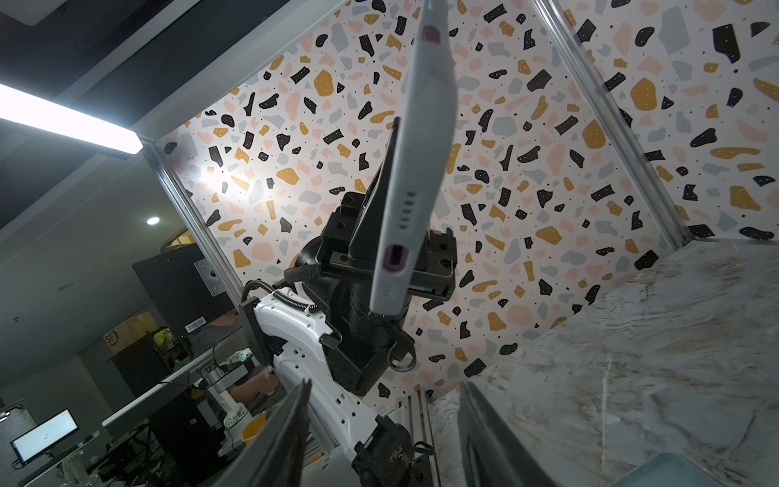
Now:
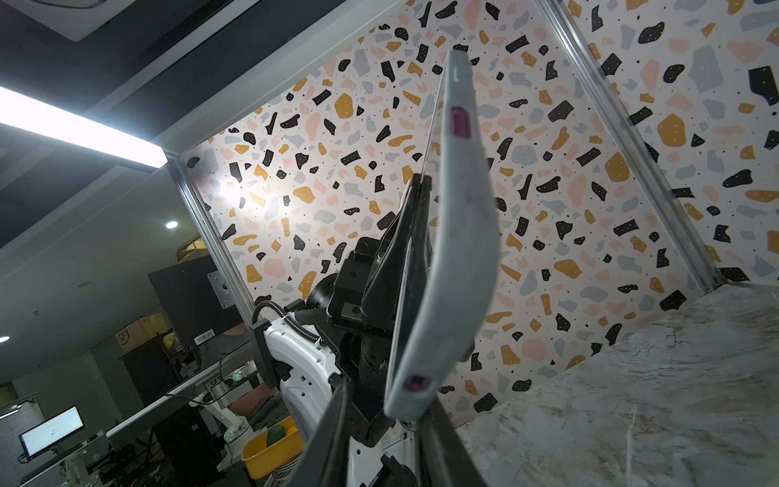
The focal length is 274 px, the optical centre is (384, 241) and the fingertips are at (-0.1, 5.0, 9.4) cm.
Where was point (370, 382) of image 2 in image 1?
[360, 333]
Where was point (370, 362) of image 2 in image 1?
[359, 312]
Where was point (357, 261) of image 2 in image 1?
[344, 214]
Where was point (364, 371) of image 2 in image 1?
[354, 324]
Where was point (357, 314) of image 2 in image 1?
[345, 261]
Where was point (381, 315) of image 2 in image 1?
[368, 257]
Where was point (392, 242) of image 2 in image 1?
[375, 188]
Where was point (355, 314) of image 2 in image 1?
[343, 262]
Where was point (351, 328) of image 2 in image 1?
[340, 275]
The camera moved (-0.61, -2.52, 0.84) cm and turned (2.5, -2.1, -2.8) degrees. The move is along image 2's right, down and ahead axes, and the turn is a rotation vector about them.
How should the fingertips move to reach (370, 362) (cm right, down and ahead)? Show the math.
In image 1: (359, 312)
Lens distortion: small, but non-square pixels can throw off triangulation
Depth ≈ 21.8 cm
Right of the camera ≈ -1.1 cm
Down from the camera ≈ 9.1 cm
Offset = (right, down, depth) − fingertips = (-1.1, 9.1, 21.8) − (-0.1, 5.0, 9.4) = (-1.0, 4.1, 12.4) cm
Would closing now pinch that exact spot? no
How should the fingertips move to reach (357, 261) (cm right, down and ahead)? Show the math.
In image 1: (344, 214)
Lens distortion: small, but non-square pixels can throw off triangulation
Depth ≈ 21.0 cm
Right of the camera = (x − centre x) × depth / focal length = (357 − 384) × 21.0 / 274 = -2.1 cm
Down from the camera = (y − centre y) × depth / focal length = (261 − 241) × 21.0 / 274 = 1.5 cm
Offset = (right, down, depth) − fingertips = (-2.1, 1.5, 21.0) − (-0.1, 5.0, 9.4) = (-2.0, -3.5, 11.6) cm
Would closing now pinch that exact spot? no
